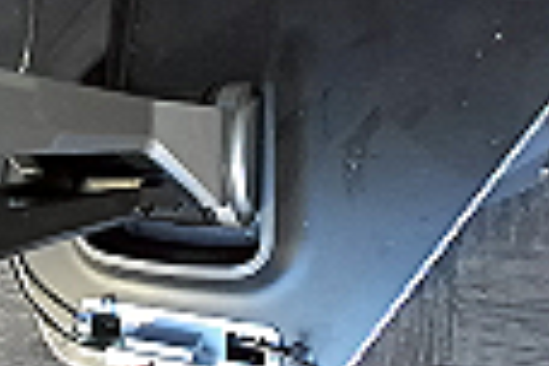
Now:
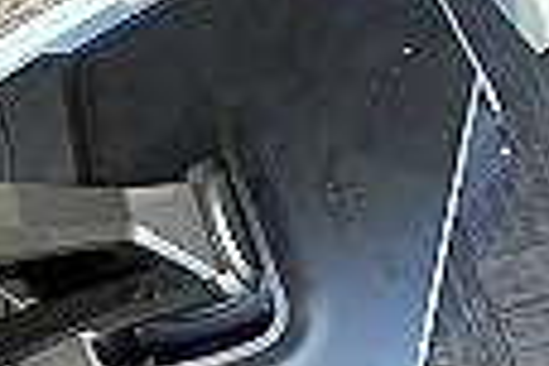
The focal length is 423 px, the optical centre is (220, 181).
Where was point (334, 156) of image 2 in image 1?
[374, 122]
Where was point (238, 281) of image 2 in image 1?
[234, 214]
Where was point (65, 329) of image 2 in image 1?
[58, 233]
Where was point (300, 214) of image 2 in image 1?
[317, 167]
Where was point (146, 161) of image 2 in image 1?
[182, 55]
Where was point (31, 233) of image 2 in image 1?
[51, 138]
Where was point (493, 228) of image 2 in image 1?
[490, 229]
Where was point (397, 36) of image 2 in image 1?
[496, 15]
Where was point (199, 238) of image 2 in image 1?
[211, 166]
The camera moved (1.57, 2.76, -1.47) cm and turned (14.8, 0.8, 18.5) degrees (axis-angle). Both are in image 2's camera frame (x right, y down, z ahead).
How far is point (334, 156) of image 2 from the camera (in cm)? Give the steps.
Match in image 1: (374, 122)
Lens distortion: small
Corrected for the turn = (374, 122) rotated by (-14.8, -0.8, -18.5) degrees = (356, 186)
Shift in y = 186 - 156 = 30 px
Pixels from centre = 186 - 181 = 5 px
Depth = (focal length × move down - pixels from centre × move ahead) / shift = (423 × 2.76 - 5 × (-1.47)) / 30 = (1167.48 - (-7.35)) / 30 = 1174.83 / 30 = 39.2 cm
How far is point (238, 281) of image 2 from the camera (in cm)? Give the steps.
Match in image 1: (234, 214)
Lens distortion: small
Corrected for the turn = (234, 214) rotated by (-14.8, -0.8, -18.5) degrees = (257, 321)
Shift in y = 321 - 281 = 40 px
Pixels from centre = 321 - 181 = 140 px
Depth = (focal length × move down - pixels from centre × move ahead) / shift = (423 × 2.76 - 140 × (-1.47)) / 40 = (1167.48 - (-205.8)) / 40 = 1373.28 / 40 = 34.3 cm
